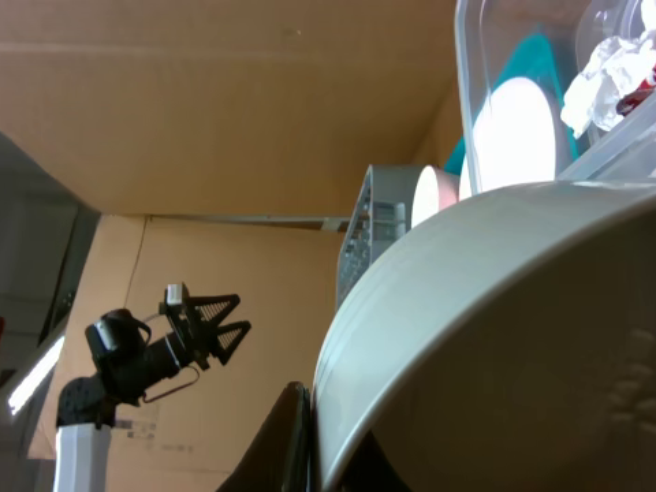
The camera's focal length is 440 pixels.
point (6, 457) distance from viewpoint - 90 in
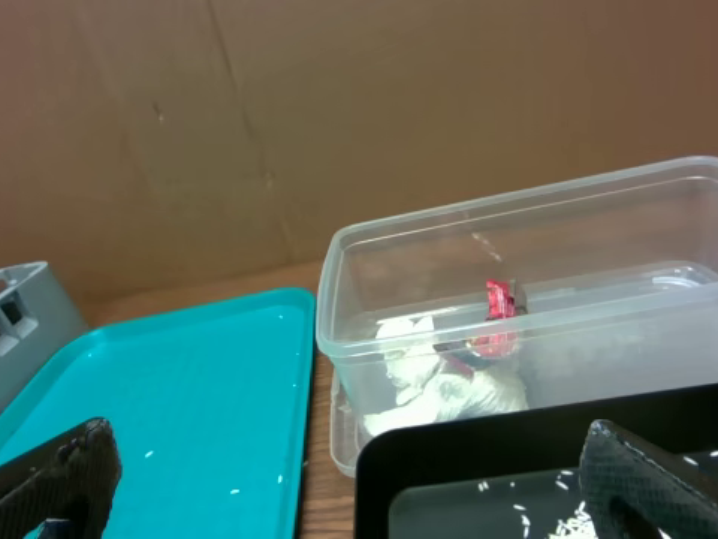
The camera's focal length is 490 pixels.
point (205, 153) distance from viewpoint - 23 in
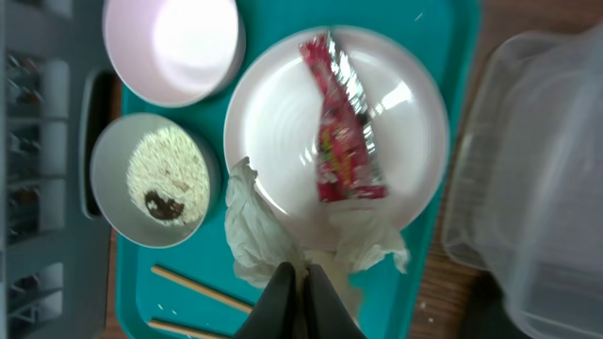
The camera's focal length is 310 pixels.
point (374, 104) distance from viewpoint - 10 in
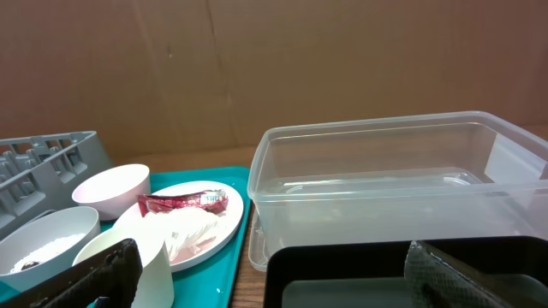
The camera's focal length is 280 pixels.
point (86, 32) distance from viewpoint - 22 in
